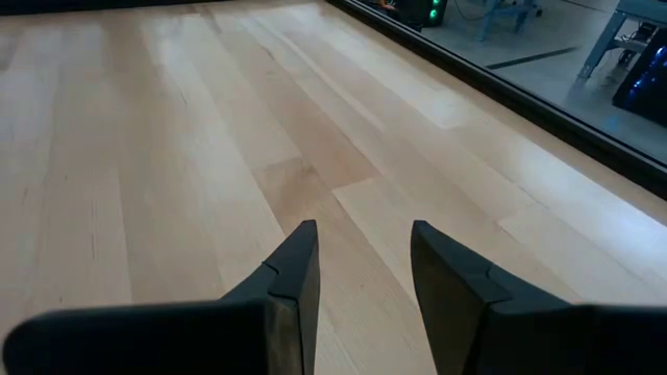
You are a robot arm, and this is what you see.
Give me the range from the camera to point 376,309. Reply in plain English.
It's roughly 19.3 centimetres from the lens.
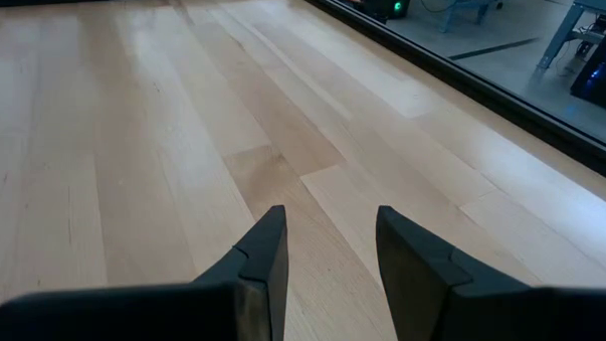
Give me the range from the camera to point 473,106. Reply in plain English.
It's roughly 37.3 centimetres from the lens.
